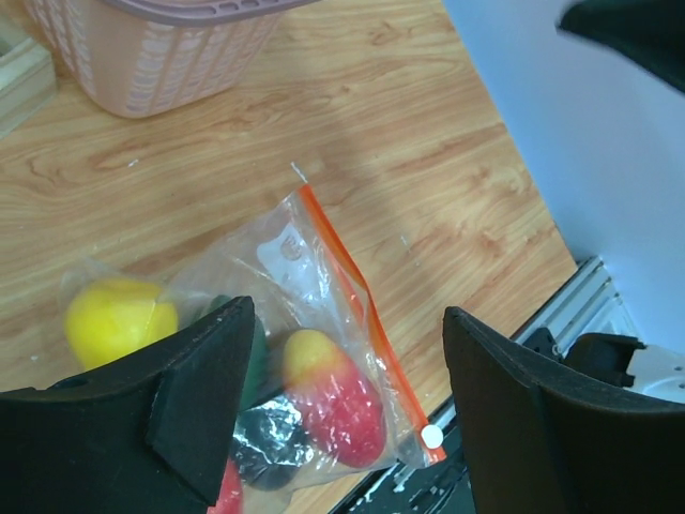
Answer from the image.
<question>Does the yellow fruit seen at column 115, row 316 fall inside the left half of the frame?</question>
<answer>yes</answer>
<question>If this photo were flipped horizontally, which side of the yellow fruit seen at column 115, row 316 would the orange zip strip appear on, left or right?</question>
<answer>left</answer>
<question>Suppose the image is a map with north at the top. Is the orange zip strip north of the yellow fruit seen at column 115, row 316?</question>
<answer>yes</answer>
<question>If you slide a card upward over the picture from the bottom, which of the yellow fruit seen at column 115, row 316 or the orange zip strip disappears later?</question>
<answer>the orange zip strip</answer>
